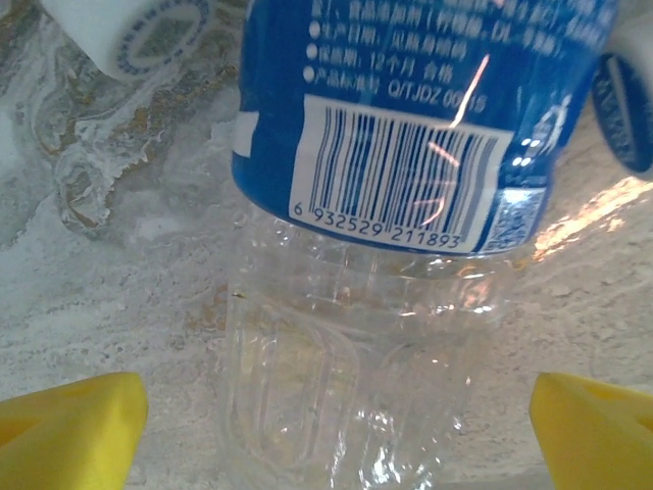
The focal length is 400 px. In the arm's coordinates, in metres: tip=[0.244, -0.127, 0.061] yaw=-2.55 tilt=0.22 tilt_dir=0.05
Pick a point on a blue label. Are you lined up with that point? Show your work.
Blue label: at (408, 143)
Spot straight below the gripper: (362, 304)
Offset right in the image ~ 0.013 m
Offset up in the image ~ 0.059 m
Image right, in the arm's axes = (cos(yaw), sin(yaw)) = (cos(-2.55), sin(-2.55)) = (-0.830, -0.558)
Image up, in the arm's axes = (-sin(yaw), cos(yaw)) = (0.558, -0.830)
Move = offset right * image right + offset up * image up = 0.013 * (-0.830, -0.558) + 0.059 * (0.558, -0.830) = (0.022, -0.056) m
New position = tip + move = (0.244, -0.127) + (0.022, -0.056) = (0.266, -0.183) m
Length of the move = sqrt(0.022**2 + (-0.056)**2) = 0.060 m
Lined up (within 0.02 m)? 0.060 >= 0.02, so no
